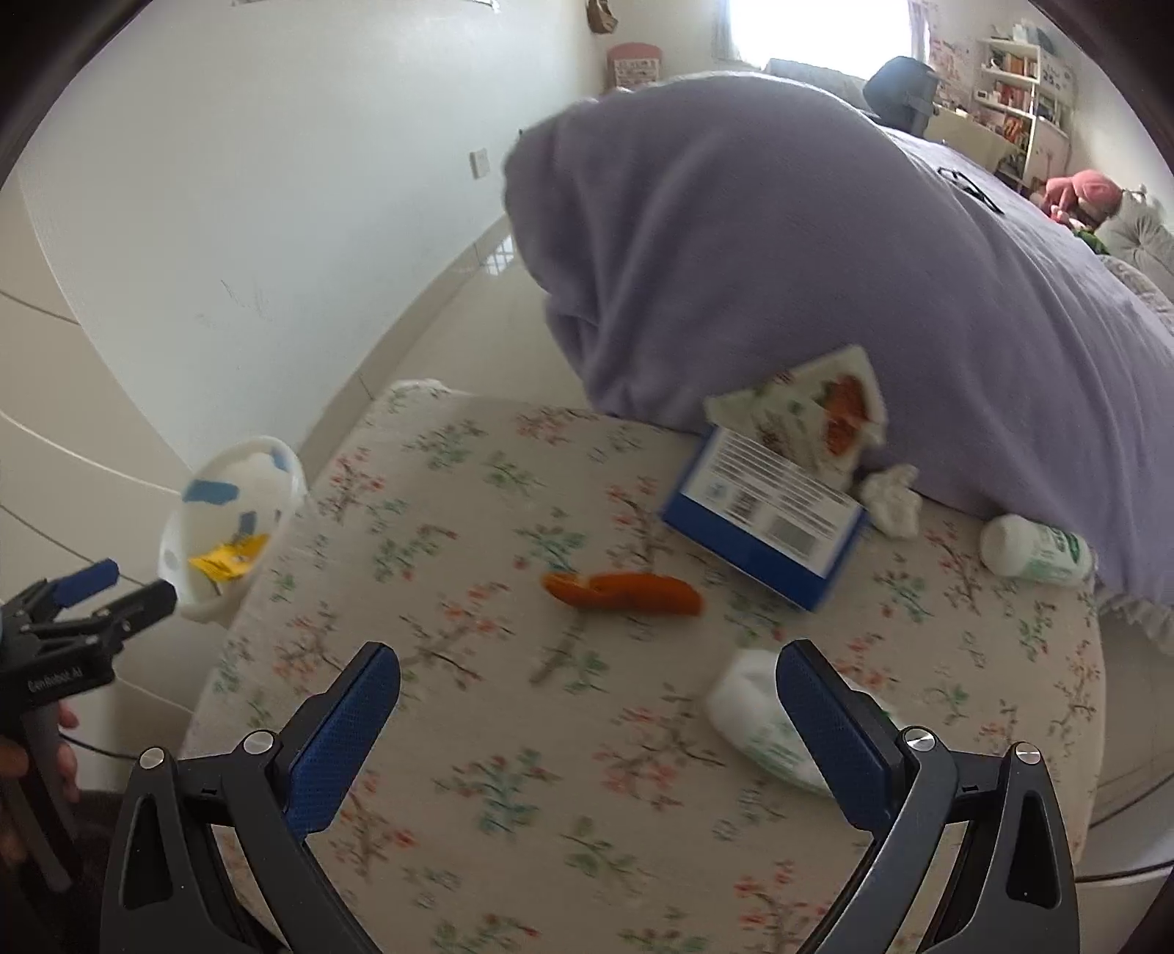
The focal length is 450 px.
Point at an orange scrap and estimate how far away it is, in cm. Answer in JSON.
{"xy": [622, 591], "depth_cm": 21.0}
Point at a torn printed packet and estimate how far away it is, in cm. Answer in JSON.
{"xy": [815, 412], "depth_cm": 21.1}
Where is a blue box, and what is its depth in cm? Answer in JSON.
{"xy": [764, 522], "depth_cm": 20.3}
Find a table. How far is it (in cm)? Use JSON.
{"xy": [456, 514], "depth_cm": 26.3}
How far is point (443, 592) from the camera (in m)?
0.235
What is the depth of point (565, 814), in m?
0.170
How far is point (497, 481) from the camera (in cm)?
27.3
